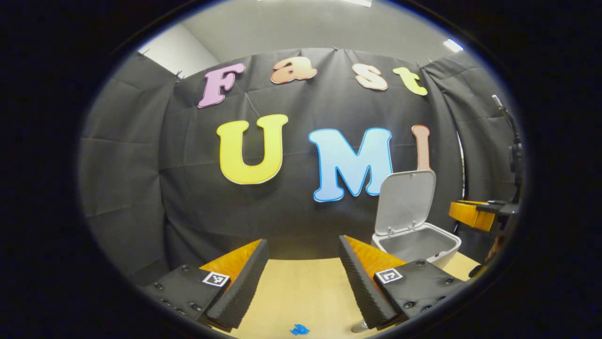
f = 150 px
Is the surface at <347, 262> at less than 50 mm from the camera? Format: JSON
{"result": false}

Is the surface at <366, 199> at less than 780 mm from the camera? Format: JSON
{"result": true}

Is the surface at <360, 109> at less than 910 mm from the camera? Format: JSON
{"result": true}

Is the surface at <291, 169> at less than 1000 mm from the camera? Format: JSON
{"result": true}

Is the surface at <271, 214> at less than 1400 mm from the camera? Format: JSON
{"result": true}

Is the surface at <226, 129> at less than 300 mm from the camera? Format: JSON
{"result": false}

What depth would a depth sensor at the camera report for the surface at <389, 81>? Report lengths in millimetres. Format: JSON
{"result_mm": 589}

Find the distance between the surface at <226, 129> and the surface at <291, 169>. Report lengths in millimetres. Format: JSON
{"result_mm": 379}

